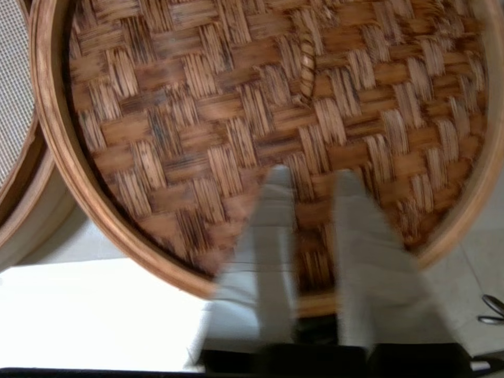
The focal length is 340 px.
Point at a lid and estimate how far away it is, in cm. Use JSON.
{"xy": [272, 105], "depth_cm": 18.9}
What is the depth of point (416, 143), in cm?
20.7
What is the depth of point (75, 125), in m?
0.18
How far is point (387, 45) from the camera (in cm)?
20.1
